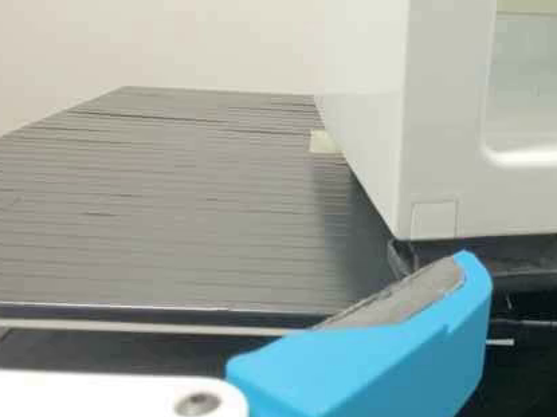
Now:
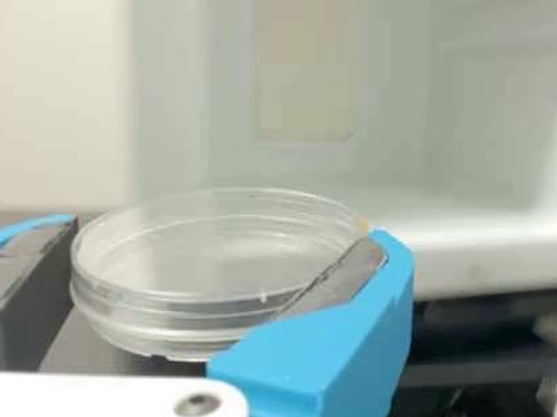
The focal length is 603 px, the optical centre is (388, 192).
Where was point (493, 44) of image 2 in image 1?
out of view
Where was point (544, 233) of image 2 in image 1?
out of view
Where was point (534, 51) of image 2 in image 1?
out of view
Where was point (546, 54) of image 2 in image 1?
out of view
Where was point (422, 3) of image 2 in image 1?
out of view
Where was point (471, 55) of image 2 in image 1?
out of view
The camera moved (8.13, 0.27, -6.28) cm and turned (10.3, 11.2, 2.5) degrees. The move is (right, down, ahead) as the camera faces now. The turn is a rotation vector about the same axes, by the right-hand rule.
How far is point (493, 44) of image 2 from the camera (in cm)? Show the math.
Same point in image 1: out of view, so can't triangulate
Depth ≈ 53.6 cm
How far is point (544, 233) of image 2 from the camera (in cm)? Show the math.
Same point in image 1: out of view, so can't triangulate
Depth ≈ 41.1 cm
